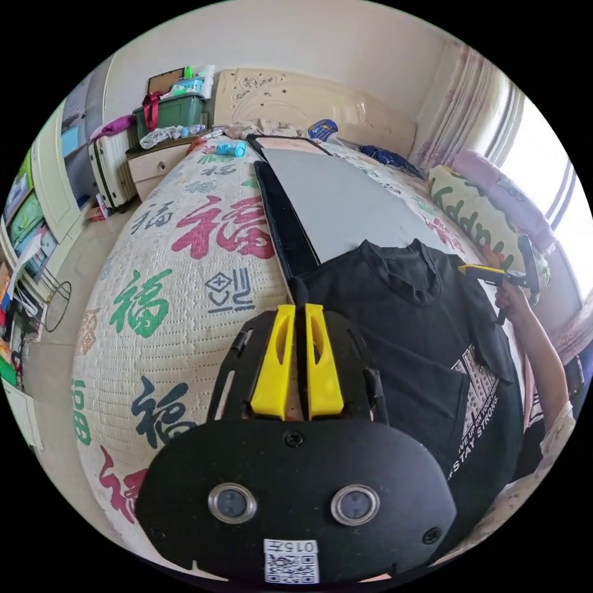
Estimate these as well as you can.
1. At what distance from the camera does the patterned bed cover located at (185, 259) appear?
27.2 centimetres
2. At what distance from the camera does the black short sleeve shirt located at (395, 321) appear?
25.2 centimetres
3. At what distance from the camera does point (185, 311) appear?
22.2 centimetres
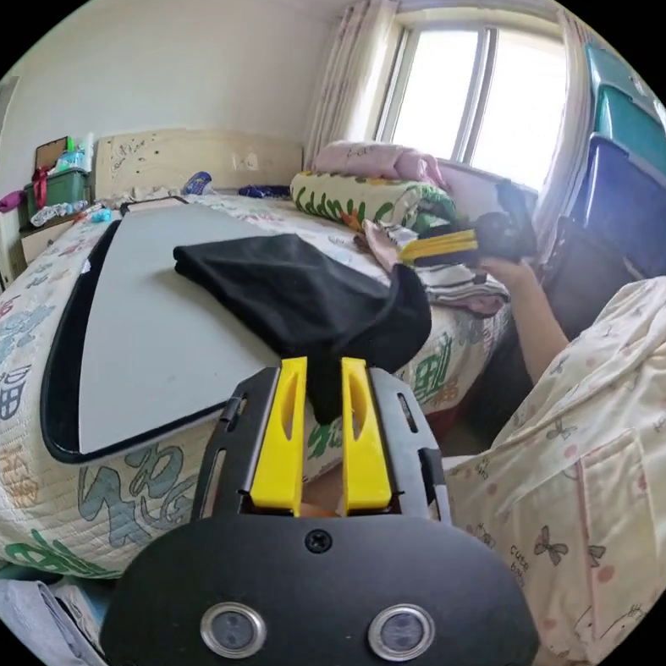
4. At what distance from the camera does the grey black-edged board located at (144, 338) appear?
27.8 centimetres
5. At what distance from the camera does the black short-sleeve cotton shirt located at (296, 292) appear?
40.5 centimetres
6. At what distance from the camera does point (184, 288) appear?
41.1 centimetres
